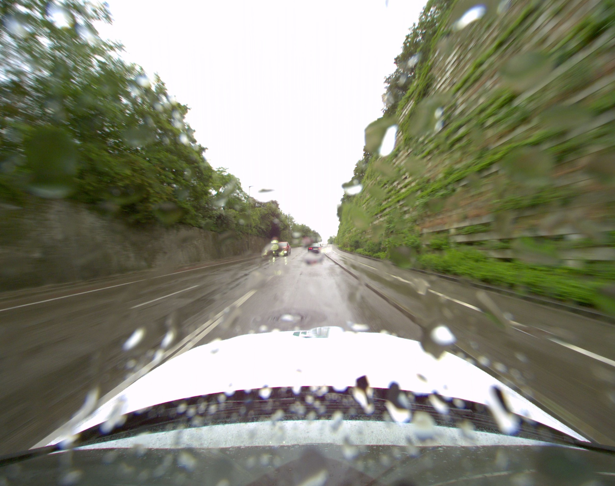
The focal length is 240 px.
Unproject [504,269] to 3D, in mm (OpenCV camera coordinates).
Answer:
(5481, 715, 6682)

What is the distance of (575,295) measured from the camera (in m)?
4.54

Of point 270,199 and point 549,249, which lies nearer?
point 549,249

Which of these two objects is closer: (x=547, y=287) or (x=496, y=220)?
(x=547, y=287)

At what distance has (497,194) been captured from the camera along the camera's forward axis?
7.88 metres

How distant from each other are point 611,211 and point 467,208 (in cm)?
474

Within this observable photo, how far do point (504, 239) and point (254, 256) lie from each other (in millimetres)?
22061

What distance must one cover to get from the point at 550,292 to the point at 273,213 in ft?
118

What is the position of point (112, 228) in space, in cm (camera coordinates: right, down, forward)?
(-892, -67, 1107)

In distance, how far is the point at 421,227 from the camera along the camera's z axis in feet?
42.0

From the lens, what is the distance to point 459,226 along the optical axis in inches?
387

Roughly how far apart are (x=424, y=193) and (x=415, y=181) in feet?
9.72

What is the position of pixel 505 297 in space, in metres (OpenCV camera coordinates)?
(4.54, 1.24, 5.52)

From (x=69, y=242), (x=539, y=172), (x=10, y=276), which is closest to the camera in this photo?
(x=539, y=172)

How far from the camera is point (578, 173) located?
553cm

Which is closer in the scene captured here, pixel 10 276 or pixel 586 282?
pixel 586 282

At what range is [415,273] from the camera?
9.85 m

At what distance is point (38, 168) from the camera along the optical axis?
28.0ft

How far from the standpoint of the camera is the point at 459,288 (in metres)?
6.65

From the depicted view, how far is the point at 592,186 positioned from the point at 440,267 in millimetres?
4554

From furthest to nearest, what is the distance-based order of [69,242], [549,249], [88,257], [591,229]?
[88,257], [69,242], [549,249], [591,229]

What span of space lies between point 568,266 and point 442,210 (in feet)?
19.3

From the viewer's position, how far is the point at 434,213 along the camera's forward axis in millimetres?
11896
